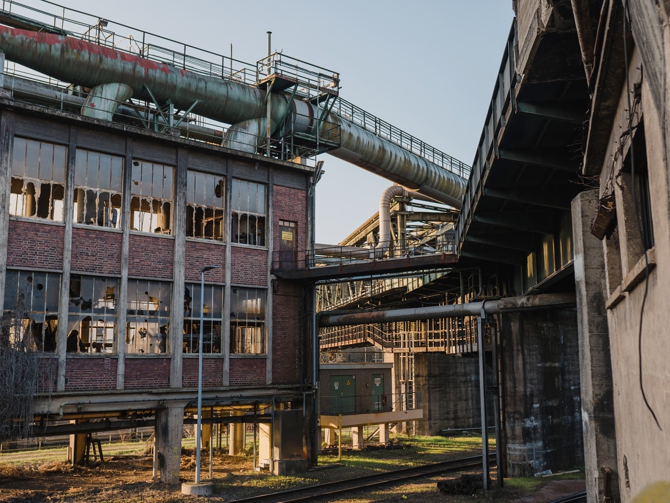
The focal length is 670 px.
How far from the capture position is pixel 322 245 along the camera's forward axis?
37353 millimetres

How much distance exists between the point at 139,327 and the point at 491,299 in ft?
36.4

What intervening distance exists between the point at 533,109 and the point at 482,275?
14.3 meters

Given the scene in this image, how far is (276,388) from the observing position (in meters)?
23.5

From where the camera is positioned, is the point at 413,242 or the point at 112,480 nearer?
the point at 112,480

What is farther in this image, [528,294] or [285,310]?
[285,310]

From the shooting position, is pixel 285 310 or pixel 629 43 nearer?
pixel 629 43

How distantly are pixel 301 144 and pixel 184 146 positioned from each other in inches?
250

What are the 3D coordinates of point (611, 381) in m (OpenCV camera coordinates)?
(4.83, 2.26, 11.71)

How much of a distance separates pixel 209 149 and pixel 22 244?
267 inches

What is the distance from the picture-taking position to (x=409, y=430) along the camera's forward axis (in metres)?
35.1

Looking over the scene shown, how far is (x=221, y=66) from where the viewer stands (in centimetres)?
2527

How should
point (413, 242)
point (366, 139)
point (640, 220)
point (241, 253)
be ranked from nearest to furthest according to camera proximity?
point (640, 220), point (241, 253), point (366, 139), point (413, 242)

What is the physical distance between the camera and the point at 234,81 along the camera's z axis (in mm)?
25058

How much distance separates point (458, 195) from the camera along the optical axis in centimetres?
3340

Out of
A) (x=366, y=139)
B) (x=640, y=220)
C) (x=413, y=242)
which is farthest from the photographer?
(x=413, y=242)

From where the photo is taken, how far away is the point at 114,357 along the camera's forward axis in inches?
791

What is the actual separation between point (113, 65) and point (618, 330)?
1840cm

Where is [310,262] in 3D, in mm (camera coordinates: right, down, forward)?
(-893, 419, 24917)

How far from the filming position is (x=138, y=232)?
21.2 meters

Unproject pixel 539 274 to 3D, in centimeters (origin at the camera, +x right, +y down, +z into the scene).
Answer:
(560, 63, 1842)

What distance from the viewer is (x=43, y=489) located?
63.3 ft

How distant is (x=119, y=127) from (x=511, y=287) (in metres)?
14.0
